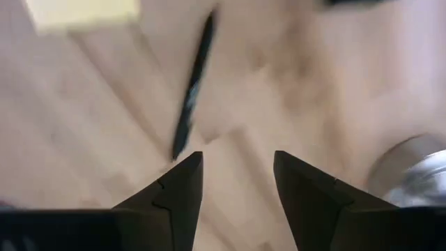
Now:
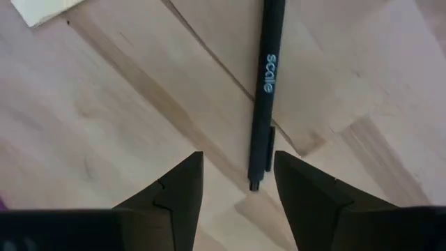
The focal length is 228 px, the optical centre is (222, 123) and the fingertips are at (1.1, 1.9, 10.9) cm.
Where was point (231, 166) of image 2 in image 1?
[154, 138]
